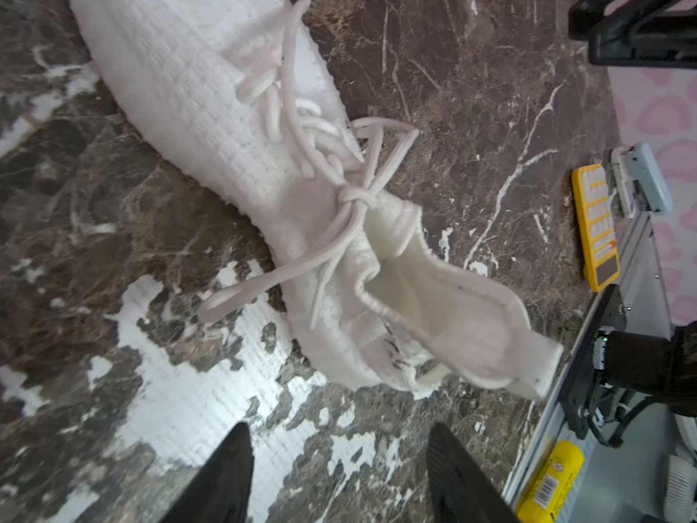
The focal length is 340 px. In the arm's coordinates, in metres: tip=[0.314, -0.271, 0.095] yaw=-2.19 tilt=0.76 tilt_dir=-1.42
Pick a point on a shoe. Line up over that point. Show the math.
Shoe: pixel (209, 83)
Going straight down, the gripper lands at: (233, 367)
Gap right in the image: about -0.023 m
Gap up in the image: about 0.110 m
Image right, in the arm's axes = (cos(yaw), sin(yaw)) = (cos(-2.19), sin(-2.19)) = (-0.580, -0.814)
Image up, in the arm's axes = (-sin(yaw), cos(yaw)) = (0.814, -0.580)
Move = gap right * image right + gap up * image up = -0.023 * (-0.580, -0.814) + 0.110 * (0.814, -0.580) = (0.103, -0.045) m
New position = tip + move = (0.314, -0.271) + (0.103, -0.045) = (0.417, -0.316) m
Distance to move = sqrt(0.103^2 + (-0.045)^2) = 0.112 m
Lined up already (within 0.02 m)? 0.112 >= 0.02, so no
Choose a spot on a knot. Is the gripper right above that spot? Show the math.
Knot: pixel (356, 194)
Going straight down, the gripper lands at: (233, 367)
Gap right in the image: about 0.023 m
Gap up in the image: about 0.071 m
Image right, in the arm's axes = (cos(yaw), sin(yaw)) = (cos(-2.19), sin(-2.19)) = (-0.580, -0.814)
Image up, in the arm's axes = (-sin(yaw), cos(yaw)) = (0.814, -0.580)
Move = gap right * image right + gap up * image up = 0.023 * (-0.580, -0.814) + 0.071 * (0.814, -0.580) = (0.044, -0.060) m
New position = tip + move = (0.314, -0.271) + (0.044, -0.060) = (0.358, -0.331) m
Distance to move = sqrt(0.044^2 + (-0.060)^2) = 0.074 m
Lined up (within 0.02 m)? 0.074 >= 0.02, so no
